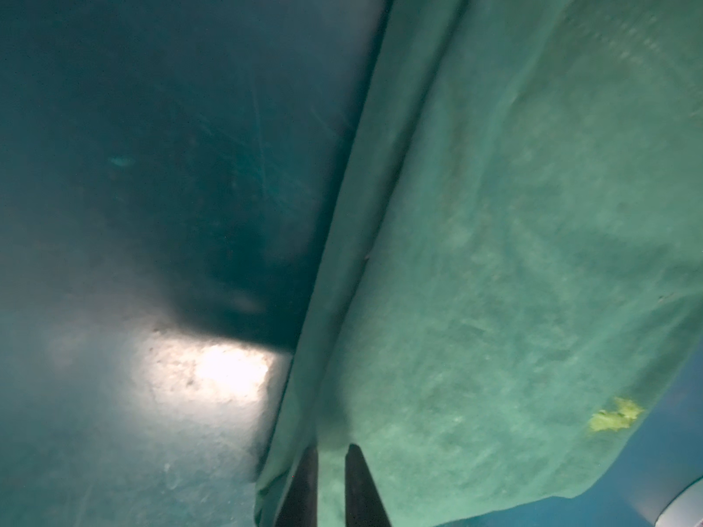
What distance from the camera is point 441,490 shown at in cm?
14.0

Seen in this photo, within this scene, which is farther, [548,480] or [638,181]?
[548,480]

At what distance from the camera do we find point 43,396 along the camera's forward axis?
86 millimetres

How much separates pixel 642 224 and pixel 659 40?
0.059m

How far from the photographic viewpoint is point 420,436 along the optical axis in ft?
0.401

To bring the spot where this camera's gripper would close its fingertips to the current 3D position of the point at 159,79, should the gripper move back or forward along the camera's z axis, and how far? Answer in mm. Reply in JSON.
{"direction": "back", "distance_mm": 21}

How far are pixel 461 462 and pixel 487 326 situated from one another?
67 millimetres

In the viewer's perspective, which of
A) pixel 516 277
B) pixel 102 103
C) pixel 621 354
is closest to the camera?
pixel 102 103

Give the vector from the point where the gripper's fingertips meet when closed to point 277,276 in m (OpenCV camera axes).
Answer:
(-0.019, -0.049, 0.007)

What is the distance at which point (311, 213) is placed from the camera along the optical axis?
96mm

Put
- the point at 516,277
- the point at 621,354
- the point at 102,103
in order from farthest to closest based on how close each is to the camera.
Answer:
the point at 621,354 → the point at 516,277 → the point at 102,103

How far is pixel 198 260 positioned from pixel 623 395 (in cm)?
22.5

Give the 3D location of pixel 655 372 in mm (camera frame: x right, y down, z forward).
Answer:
(165, 56, 171)

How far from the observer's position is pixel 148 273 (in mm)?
85

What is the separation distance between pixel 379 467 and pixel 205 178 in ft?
0.399

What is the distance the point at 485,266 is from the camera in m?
0.102

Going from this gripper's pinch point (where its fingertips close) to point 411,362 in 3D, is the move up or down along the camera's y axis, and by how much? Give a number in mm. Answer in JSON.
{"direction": "up", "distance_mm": 19}

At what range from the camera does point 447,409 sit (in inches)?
4.79

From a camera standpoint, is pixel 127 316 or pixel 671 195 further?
pixel 671 195

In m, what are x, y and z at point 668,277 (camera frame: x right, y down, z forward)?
(0.143, 0.006, 0.144)

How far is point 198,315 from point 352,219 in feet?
0.194

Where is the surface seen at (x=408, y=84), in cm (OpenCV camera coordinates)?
(1.5, -4.4, 8.0)

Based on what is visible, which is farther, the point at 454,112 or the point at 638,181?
the point at 638,181

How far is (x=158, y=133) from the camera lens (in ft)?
0.245

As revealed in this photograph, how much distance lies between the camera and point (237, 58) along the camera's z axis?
7.6 centimetres

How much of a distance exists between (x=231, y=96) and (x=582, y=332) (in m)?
0.163

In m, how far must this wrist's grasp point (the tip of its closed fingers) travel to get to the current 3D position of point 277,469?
0.046
